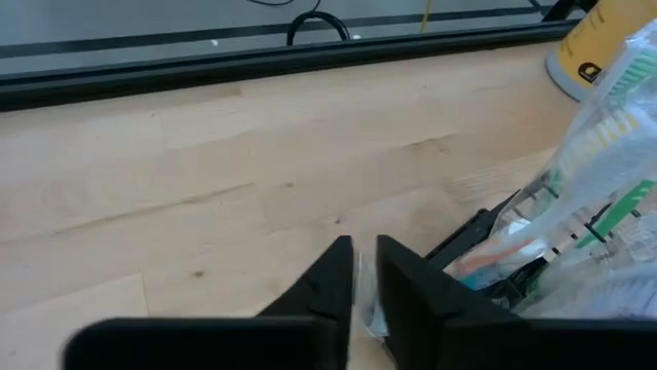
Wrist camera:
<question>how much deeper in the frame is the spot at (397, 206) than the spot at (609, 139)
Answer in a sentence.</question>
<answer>With the spot at (609, 139) set to zero depth, the spot at (397, 206) sits at 13.1 cm.</answer>
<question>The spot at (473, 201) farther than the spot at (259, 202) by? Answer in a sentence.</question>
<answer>Relative to the spot at (259, 202), the spot at (473, 201) is further back by 4.4 cm.</answer>
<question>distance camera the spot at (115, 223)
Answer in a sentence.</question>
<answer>From the lens, the spot at (115, 223) is about 23.7 cm away.</answer>
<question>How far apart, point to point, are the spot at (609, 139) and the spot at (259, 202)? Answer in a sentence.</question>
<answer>Measured in 3D, the distance from the spot at (609, 139) to the spot at (259, 202) is 22.4 cm.</answer>
